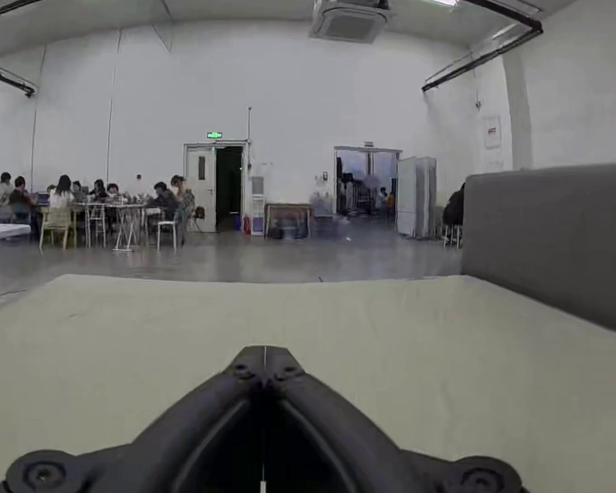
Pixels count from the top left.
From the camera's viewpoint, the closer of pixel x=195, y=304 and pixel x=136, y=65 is pixel x=195, y=304.
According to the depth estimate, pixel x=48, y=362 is 0.53 m from the camera.
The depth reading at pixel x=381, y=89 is 7.41 m.
